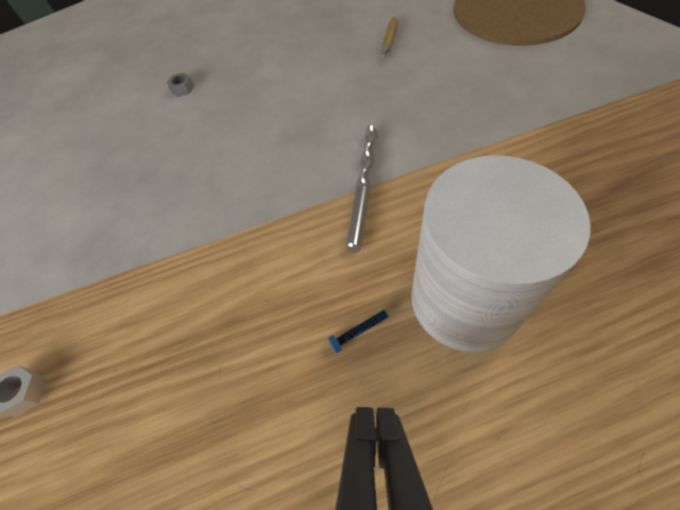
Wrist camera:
Does the plug located at (x=389, y=37) lie farther from the camera than the nut located at (x=26, y=394)? Write 1 for yes and 0 for no. 1
Report the depth value at the bolt located at (x=356, y=330). Approximately 19 cm
How far does the cylinder located at (x=493, y=249) lie from the point of view of this shot? Approximately 13 cm
Tell me the distance between the camera and the spot at (x=438, y=444). Approximately 16 cm
Please report the distance between the lens and the spot at (x=575, y=441). Approximately 16 cm
How far does the camera sit from the coaster located at (x=520, y=19)? Approximately 30 cm
How far off is the spot at (x=397, y=310) from whoever took this picture? Approximately 19 cm
Determine whether the spot at (x=378, y=254) is positioned farther from the camera than the spot at (x=194, y=129). Write 1 for yes and 0 for no. 0
